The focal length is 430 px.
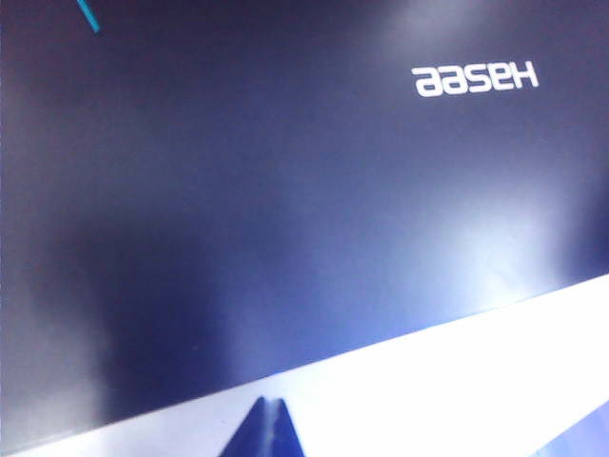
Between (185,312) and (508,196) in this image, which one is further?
(508,196)

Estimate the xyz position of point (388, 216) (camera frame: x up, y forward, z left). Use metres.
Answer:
(0.004, 0.129, -0.023)

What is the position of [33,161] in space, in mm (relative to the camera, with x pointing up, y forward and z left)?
(17, 107, 69)

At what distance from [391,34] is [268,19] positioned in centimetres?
4.2

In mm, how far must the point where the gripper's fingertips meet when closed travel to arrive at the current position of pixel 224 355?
20

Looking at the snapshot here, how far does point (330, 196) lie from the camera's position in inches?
4.96

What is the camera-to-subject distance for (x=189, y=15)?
0.127 m

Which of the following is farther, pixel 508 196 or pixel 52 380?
pixel 508 196

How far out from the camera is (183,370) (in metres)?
0.106

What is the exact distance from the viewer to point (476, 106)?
0.485ft

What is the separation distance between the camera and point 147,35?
4.81 inches

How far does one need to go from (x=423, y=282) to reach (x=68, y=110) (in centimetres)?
10.7

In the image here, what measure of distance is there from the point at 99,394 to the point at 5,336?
24mm

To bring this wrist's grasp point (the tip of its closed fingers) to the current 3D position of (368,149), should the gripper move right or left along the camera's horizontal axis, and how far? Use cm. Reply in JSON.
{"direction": "right", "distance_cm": 2.7}

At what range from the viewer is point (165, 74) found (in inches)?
4.77

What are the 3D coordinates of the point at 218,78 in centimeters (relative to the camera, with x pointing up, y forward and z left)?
(4.4, 12.5, 2.7)

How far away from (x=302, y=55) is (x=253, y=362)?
0.092 metres

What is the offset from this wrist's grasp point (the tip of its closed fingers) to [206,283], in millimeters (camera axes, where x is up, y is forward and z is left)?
(24, 17, 18)

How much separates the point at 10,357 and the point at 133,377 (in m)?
0.027

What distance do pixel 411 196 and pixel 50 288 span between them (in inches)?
3.93

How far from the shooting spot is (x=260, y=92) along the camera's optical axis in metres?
0.128

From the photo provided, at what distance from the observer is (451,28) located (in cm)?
15.4

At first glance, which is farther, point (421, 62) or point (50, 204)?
point (421, 62)

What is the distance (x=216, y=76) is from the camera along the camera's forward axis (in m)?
0.125
